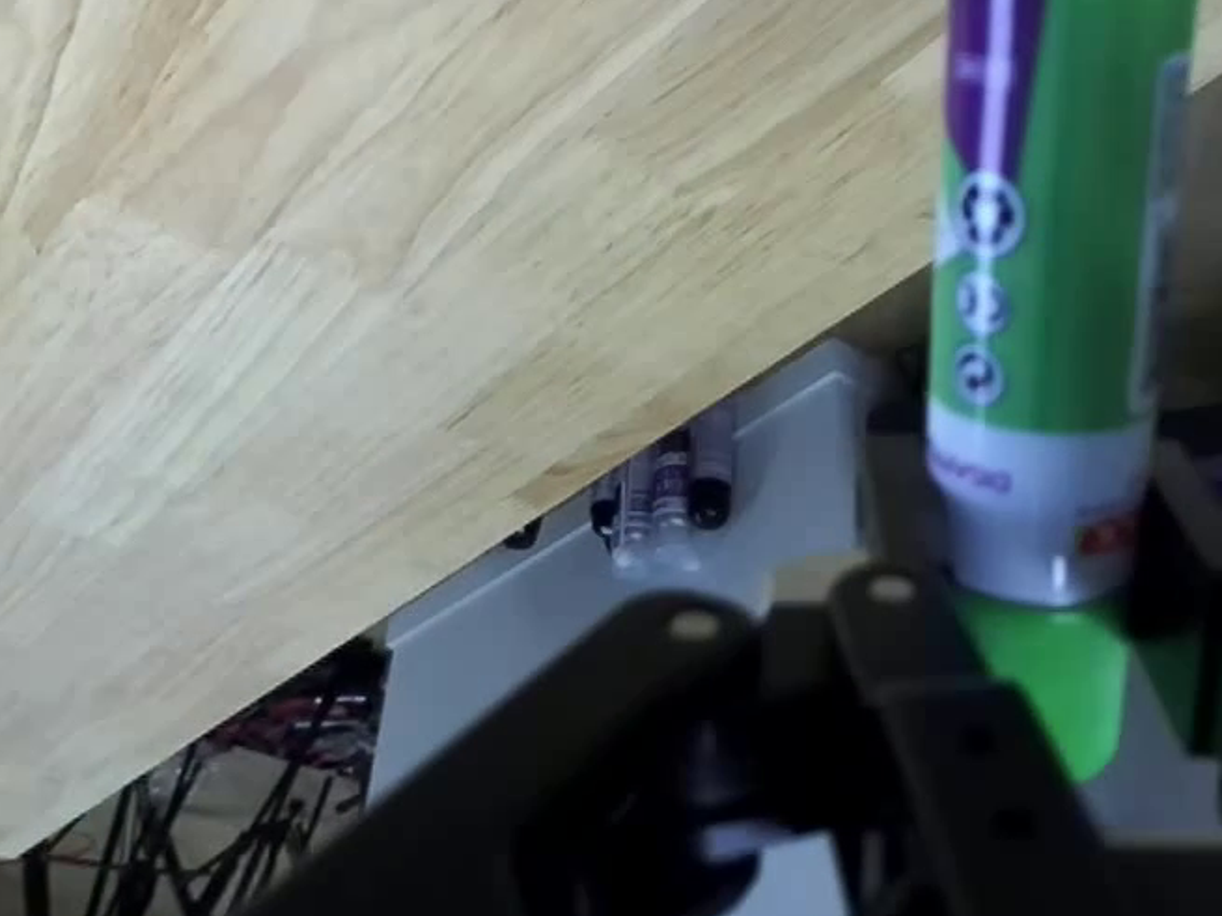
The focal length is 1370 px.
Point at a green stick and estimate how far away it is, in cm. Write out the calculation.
Position in the image: (1066, 194)
Edges: (935, 267), (1165, 290)
Apparent size = sqrt((1165 - 935)^2 + (290 - 267)^2) = 231 px
True size ≈ 2.4 cm
Depth = focal length * true size / apparent size = 1370 * 2.4 / 231 = 14.2 cm
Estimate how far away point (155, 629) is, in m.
0.69
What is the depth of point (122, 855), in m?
2.78
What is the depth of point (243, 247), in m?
0.45
